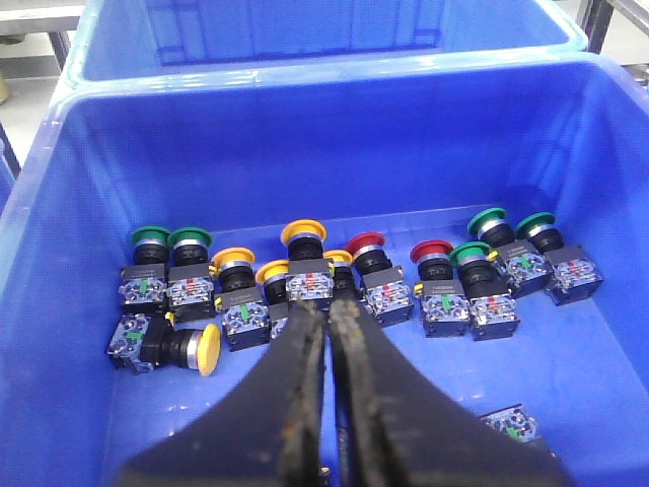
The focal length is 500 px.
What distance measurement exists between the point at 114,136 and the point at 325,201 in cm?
18.5

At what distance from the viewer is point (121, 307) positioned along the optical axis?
1.295ft

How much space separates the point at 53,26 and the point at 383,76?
2.398ft

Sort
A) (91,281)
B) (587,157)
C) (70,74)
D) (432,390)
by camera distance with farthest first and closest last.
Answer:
(587,157), (70,74), (91,281), (432,390)

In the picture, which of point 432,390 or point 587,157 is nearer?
point 432,390

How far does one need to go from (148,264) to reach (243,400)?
14.53 inches

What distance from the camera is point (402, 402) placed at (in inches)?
2.74

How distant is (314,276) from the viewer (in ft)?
1.236

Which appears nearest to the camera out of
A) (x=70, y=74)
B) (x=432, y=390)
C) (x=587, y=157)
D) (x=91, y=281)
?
(x=432, y=390)

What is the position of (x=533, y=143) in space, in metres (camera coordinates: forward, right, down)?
(0.450, 0.187, -0.071)

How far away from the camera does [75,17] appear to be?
2.787ft

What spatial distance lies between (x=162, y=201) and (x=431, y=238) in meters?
0.246

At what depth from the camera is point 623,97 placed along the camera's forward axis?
1.214 feet

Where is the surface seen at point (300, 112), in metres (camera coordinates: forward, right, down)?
(0.386, -0.019, -0.085)

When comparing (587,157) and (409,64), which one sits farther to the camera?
(587,157)

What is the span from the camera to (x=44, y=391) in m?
0.270

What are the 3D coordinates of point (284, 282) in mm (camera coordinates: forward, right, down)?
(399, -33, 48)

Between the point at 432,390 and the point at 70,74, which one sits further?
the point at 70,74

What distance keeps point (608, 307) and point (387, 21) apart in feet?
1.445

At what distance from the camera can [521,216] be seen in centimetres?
48.2

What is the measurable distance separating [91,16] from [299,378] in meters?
0.467

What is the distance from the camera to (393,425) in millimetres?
63

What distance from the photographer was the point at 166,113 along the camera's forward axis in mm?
370
